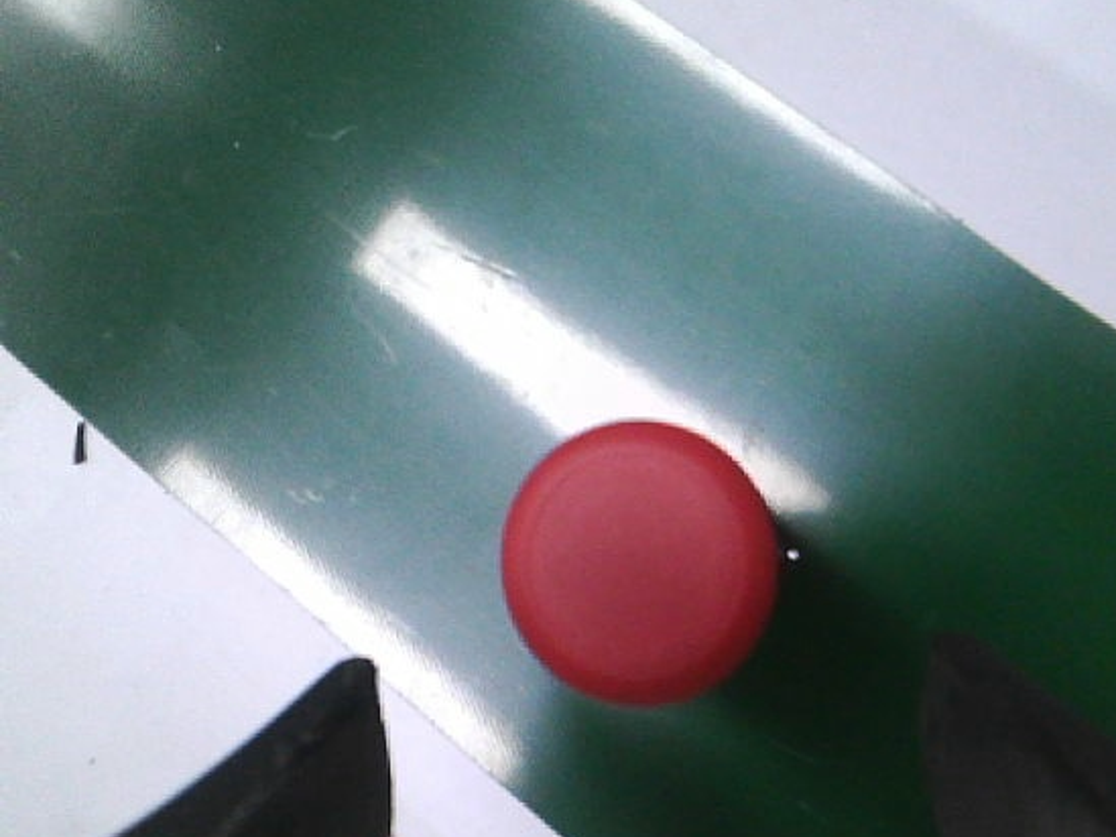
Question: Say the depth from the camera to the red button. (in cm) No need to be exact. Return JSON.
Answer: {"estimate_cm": 13}

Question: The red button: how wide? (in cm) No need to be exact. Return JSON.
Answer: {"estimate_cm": 4}

